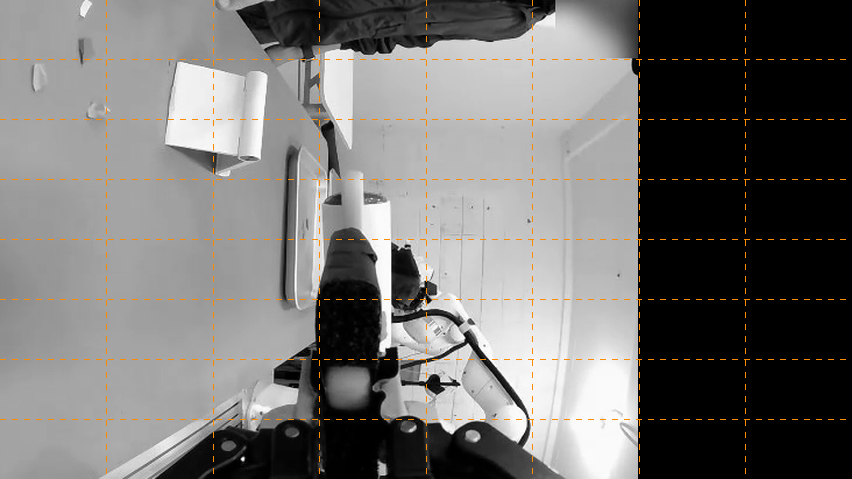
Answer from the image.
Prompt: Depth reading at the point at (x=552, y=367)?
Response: Roughly 3.37 m.

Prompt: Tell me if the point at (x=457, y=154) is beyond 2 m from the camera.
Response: Yes

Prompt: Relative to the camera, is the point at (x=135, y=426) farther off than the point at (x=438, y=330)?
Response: No

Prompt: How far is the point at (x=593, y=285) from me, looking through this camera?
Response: Close to 2.93 m.

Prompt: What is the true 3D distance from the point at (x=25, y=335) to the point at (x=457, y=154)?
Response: I get 3.87 m.

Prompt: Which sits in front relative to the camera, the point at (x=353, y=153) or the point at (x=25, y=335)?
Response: The point at (x=25, y=335), by the look of it.

